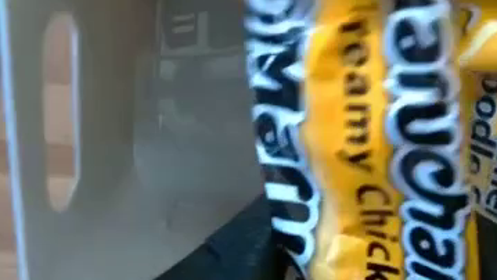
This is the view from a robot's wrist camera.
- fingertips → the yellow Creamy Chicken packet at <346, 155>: 4.1 centimetres
